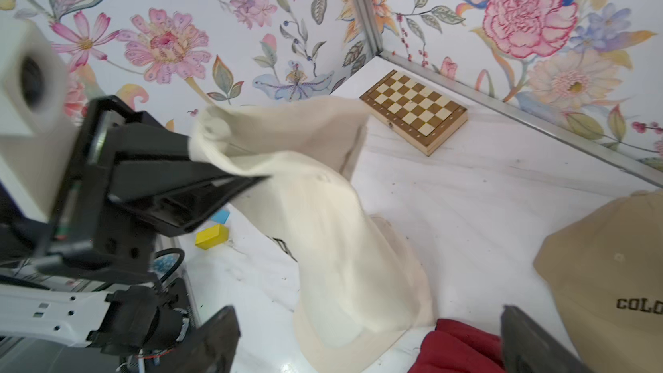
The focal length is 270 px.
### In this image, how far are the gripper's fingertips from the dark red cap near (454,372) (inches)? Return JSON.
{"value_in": 10.2}

